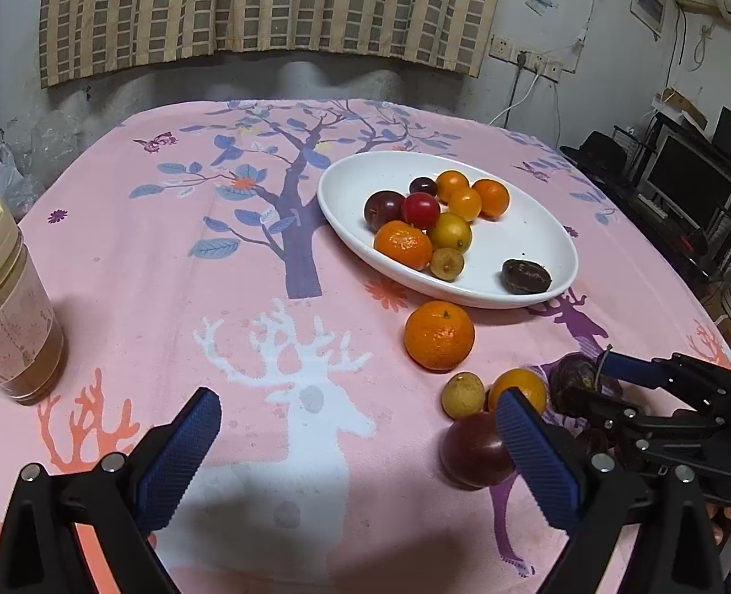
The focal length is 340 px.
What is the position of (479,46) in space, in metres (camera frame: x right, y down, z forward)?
(0.346, -0.749, 0.773)

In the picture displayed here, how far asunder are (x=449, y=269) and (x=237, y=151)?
0.996ft

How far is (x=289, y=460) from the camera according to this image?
0.154 meters

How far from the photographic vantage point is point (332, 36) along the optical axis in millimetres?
736

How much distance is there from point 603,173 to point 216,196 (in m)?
1.271

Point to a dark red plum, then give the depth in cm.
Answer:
[473, 450], 14.1 cm

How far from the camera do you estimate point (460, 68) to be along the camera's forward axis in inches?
32.77

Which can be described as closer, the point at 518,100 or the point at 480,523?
the point at 480,523

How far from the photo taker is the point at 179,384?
168 mm

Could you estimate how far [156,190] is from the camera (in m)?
0.298

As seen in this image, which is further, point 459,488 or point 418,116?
point 418,116

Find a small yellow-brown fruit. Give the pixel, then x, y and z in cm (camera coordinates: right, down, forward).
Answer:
(465,395), at (5.5, 5.4, 17.5)

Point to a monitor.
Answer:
(693, 188)

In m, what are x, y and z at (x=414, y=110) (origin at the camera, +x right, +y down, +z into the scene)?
(0.103, -0.388, 0.625)

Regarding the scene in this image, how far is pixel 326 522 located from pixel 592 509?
0.124 metres

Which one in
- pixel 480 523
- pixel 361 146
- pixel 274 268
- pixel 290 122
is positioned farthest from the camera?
pixel 290 122

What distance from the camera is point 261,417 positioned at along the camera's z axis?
0.167 m

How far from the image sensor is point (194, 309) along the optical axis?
20.8 centimetres

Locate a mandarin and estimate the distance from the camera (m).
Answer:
[440,335], 0.193 m

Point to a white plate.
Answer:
[340, 210]

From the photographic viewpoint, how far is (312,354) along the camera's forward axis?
7.90 inches

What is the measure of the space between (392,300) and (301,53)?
3.155 ft
